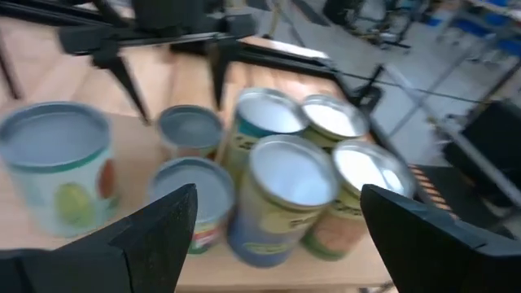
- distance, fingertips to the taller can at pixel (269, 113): 0.138 metres
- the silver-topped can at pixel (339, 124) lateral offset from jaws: right 0.067 metres
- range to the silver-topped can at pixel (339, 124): 0.257 metres
